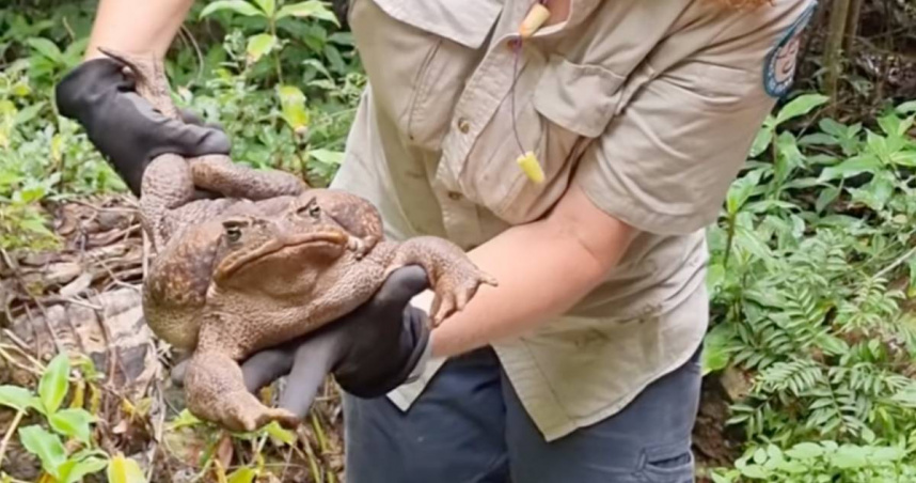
Work out how far the black rubber glove located at (349, 347) is from the camera's viewpoint. Answer in m. -> 1.88
What's the spatial distance between the giant cane toad located at (262, 264) and the black rubber glove located at (349, 347) in m? -> 0.14
Which would the camera see as farther away: the giant cane toad located at (262, 264) or the spot at pixel (636, 80)? -> spot at pixel (636, 80)
What depth does the camera see the spot at pixel (393, 75) at in m? -> 2.24
how far is it the spot at pixel (393, 75) to the spot at pixel (539, 37)
Answer in m. -> 0.18
